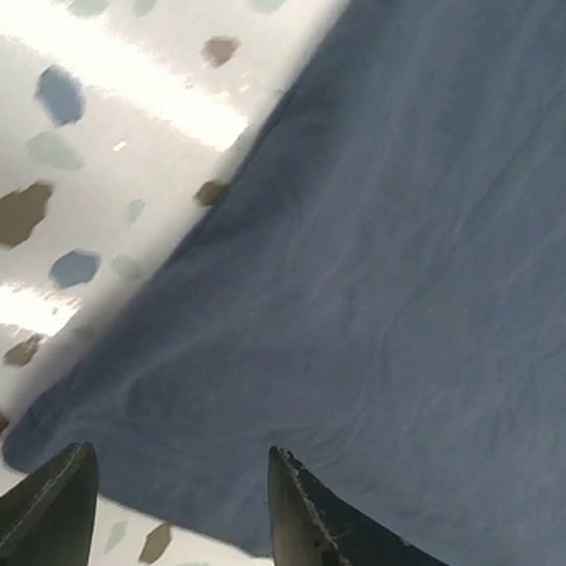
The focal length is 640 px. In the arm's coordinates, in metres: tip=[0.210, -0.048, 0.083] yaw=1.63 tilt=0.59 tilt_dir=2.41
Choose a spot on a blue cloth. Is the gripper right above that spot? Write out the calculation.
Blue cloth: pixel (451, 289)
Spot straight below the gripper: (84, 329)
Error right in the picture ~ 0.173 m
Error up in the picture ~ -0.013 m (measured parallel to the ground, though from here the point appears above the landing spot)
Picture right, in the arm's axes = (cos(yaw), sin(yaw)) = (cos(1.63), sin(1.63)) = (-0.059, 0.998)
Picture up, in the arm's axes = (-sin(yaw), cos(yaw)) = (-0.998, -0.059)
Move = error right * picture right + error up * picture up = 0.173 * (-0.059, 0.998) + (-0.013) * (-0.998, -0.059) = (0.003, 0.173) m
Goal = tip + move = (0.210, -0.048) + (0.003, 0.173) = (0.213, 0.125) m
Length of the move = sqrt(0.003**2 + 0.173**2) = 0.173 m
Lined up (within 0.02 m)? 0.173 >= 0.02, so no
